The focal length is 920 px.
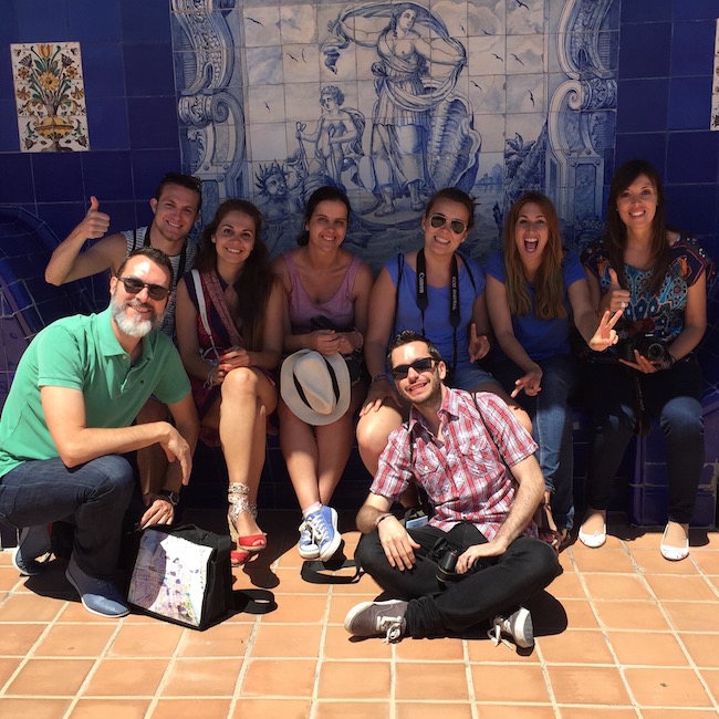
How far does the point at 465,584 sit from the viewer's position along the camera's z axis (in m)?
3.32

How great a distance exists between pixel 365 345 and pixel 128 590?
156 centimetres

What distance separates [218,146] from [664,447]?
2.78 metres

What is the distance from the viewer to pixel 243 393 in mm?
3979

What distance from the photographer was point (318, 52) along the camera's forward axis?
4.87 metres

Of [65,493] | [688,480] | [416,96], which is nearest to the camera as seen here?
[65,493]

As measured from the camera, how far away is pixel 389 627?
3350mm

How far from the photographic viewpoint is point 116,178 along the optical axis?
5.05m

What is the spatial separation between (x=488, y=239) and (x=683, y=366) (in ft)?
4.17

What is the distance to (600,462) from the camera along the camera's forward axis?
13.7ft

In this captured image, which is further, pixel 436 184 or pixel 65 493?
pixel 436 184

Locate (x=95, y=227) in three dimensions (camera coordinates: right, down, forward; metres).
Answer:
(-1.24, -0.62, 4.30)

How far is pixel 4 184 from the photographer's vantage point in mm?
5121

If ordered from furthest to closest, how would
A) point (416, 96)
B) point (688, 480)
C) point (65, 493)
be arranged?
point (416, 96) → point (688, 480) → point (65, 493)

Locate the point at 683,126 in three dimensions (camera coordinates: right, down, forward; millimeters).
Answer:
(1693, -1218, 4801)

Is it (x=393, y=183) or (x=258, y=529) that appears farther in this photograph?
(x=393, y=183)

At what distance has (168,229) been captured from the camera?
4418 millimetres

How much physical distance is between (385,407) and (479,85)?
1.91 meters

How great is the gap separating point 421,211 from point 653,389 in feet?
5.19

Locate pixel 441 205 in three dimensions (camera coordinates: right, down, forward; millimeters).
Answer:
(386, -722, 4293)

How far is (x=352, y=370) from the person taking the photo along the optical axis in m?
4.21

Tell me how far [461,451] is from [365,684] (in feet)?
3.04
